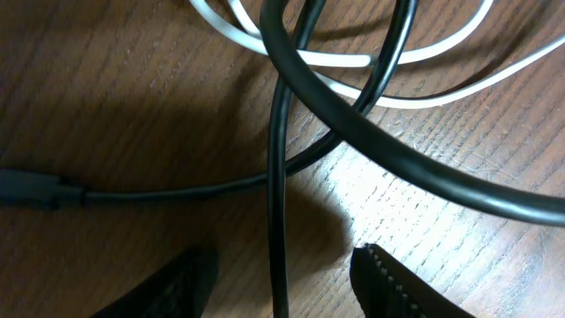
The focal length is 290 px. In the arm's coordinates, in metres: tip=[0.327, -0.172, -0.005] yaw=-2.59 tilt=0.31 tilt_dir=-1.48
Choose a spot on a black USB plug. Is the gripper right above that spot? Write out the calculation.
Black USB plug: at (30, 189)
Spot straight below the gripper: (281, 260)
Offset right in the picture ≈ -0.070 m
Offset up in the picture ≈ 0.027 m
Picture right, in the arm's axes = (cos(yaw), sin(yaw)) = (cos(-2.59), sin(-2.59)) = (-0.852, -0.524)
Picture up, in the arm's axes = (-sin(yaw), cos(yaw)) = (0.524, -0.852)
Move = offset right × picture right + offset up × picture up = -0.070 × (-0.852, -0.524) + 0.027 × (0.524, -0.852) = (0.074, 0.014) m
Goal = tip + move = (0.327, -0.172) + (0.074, 0.014) = (0.401, -0.158) m
Length of the move = √(0.074² + 0.014²) = 0.075 m
Lined up (within 0.02 m)? 0.075 ≥ 0.02, so no
